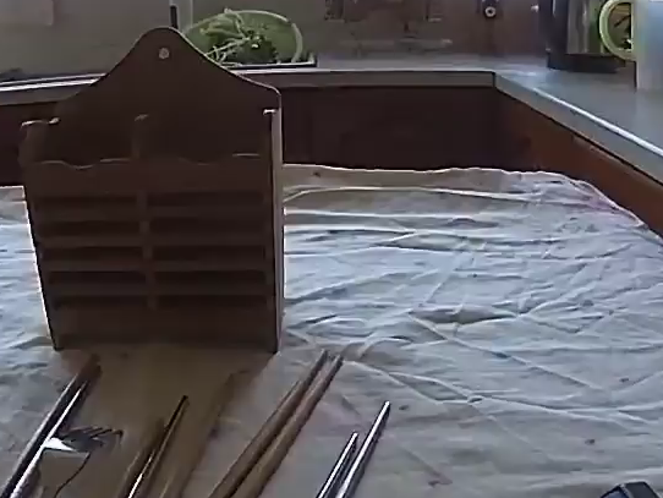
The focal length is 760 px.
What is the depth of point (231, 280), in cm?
43.2
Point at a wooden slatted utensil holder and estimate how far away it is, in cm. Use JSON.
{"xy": [151, 174], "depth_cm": 41.2}
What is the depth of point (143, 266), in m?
0.432
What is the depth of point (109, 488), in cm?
31.8
